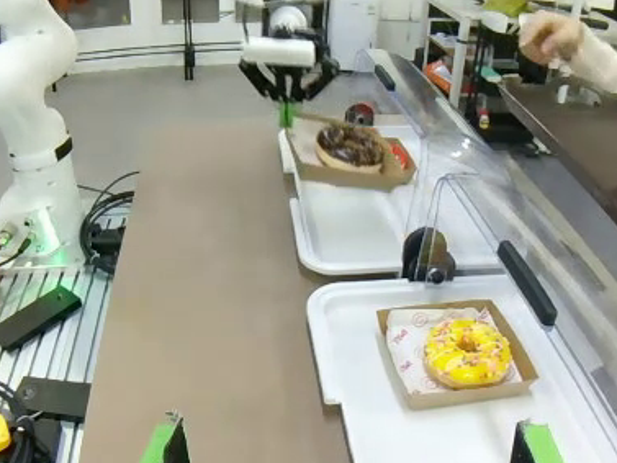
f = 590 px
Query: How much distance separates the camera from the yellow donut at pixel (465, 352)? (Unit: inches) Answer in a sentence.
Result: The estimated depth of the yellow donut at pixel (465, 352) from the camera is 23.8 in.
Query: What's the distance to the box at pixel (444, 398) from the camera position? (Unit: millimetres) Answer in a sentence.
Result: From where the picture was taken, the box at pixel (444, 398) is about 574 mm away.
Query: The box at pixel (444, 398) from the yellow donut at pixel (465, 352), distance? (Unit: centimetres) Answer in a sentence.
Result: The 3D distance between the box at pixel (444, 398) and the yellow donut at pixel (465, 352) comes to 5.8 cm.
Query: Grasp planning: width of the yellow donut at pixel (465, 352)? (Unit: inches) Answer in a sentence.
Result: The physical width of the yellow donut at pixel (465, 352) comes out to 3.7 in.
